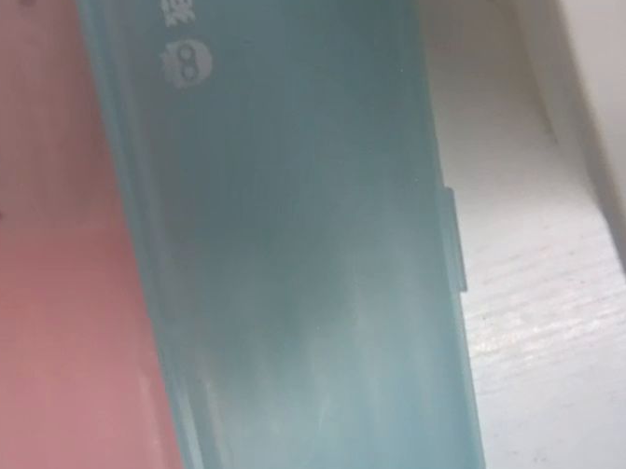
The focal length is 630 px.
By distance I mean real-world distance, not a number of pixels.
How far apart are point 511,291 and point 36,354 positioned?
0.413 ft

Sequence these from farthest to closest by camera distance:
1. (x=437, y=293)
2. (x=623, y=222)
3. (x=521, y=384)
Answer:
1. (x=521, y=384)
2. (x=437, y=293)
3. (x=623, y=222)

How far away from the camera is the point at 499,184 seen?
0.168 meters

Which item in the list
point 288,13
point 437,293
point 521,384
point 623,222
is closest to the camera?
point 623,222

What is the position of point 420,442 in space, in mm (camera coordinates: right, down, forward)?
(25, 46, 155)

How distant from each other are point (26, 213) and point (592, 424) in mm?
162

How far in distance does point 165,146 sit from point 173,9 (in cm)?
2.7

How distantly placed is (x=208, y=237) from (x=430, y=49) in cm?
7.3

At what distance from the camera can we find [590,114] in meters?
0.084

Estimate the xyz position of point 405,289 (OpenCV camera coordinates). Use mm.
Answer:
(21, 11, 146)

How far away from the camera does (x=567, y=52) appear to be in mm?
84

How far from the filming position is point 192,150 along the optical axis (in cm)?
13.4

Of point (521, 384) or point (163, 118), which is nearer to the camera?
point (163, 118)

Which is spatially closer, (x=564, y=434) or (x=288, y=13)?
(x=288, y=13)

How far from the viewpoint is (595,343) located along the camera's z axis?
0.179m

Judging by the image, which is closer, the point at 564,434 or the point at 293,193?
the point at 293,193

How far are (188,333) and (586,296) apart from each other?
10.7 cm

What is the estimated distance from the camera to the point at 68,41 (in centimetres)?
14.3

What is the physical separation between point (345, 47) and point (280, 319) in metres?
0.058

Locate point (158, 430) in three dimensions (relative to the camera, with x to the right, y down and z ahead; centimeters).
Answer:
(-4.0, 4.6, 16.3)

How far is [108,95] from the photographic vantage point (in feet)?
0.435

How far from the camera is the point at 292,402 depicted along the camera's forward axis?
14.7cm

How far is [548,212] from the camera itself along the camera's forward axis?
0.557 feet
